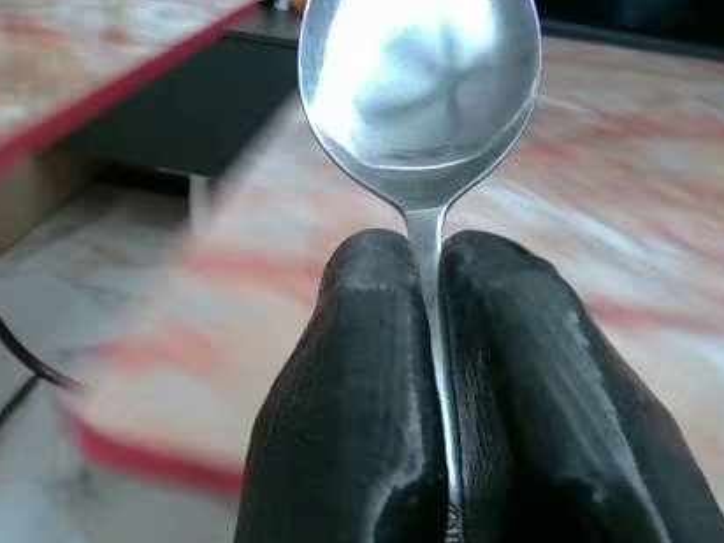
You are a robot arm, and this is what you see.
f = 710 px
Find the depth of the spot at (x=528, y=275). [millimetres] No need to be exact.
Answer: About 77 millimetres.
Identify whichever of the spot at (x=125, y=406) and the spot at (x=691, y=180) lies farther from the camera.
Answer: The spot at (x=691, y=180).
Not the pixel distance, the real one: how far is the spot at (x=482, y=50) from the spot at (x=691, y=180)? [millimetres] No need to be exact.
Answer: About 501 millimetres.
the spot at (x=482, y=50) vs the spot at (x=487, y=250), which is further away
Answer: The spot at (x=482, y=50).
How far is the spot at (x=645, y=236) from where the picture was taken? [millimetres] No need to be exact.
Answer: About 443 millimetres.
